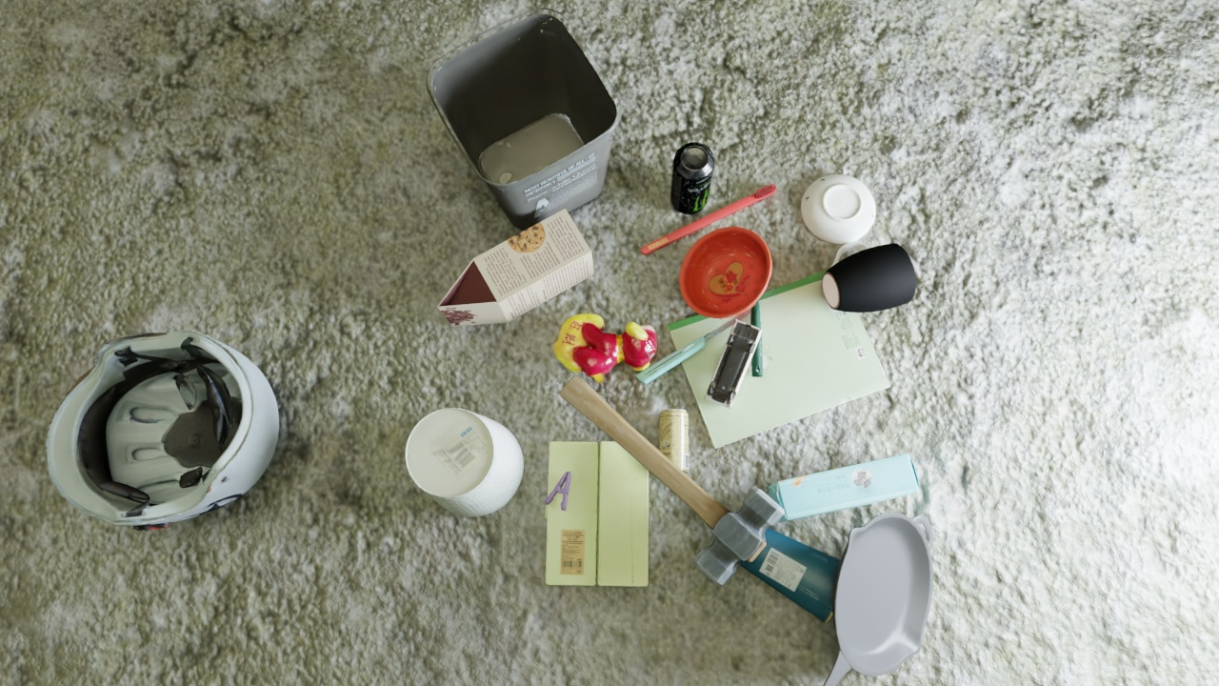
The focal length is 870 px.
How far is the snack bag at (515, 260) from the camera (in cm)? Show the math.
Edges: (443, 315), (584, 238)
Real size: about 21.4 cm
Size in pixels = sqrt((584 - 443)^2 + (315 - 238)^2) = 161 px
Distance from the camera = focal length * real size / size in pixels = 870 * 21.4 / 161 = 115.6 cm
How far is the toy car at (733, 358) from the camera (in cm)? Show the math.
Edges: (749, 324), (718, 402)
Real size: about 11.1 cm
Size in pixels = sqrt((749 - 718)^2 + (402 - 324)^2) = 84 px
Distance from the camera = focal length * real size / size in pixels = 870 * 11.1 / 84 = 115.0 cm
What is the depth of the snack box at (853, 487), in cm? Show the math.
Edges: (775, 500), (915, 469)
Real size: about 18.2 cm
Size in pixels = sqrt((915 - 775)^2 + (500 - 469)^2) = 143 px
Distance from the camera = focal length * real size / size in pixels = 870 * 18.2 / 143 = 110.7 cm
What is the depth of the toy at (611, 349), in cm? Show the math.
Edges: (554, 342), (651, 362)
Real size: about 13.1 cm
Size in pixels = sqrt((651 - 554)^2 + (362 - 342)^2) = 99 px
Distance from the camera = focal length * real size / size in pixels = 870 * 13.1 / 99 = 115.1 cm
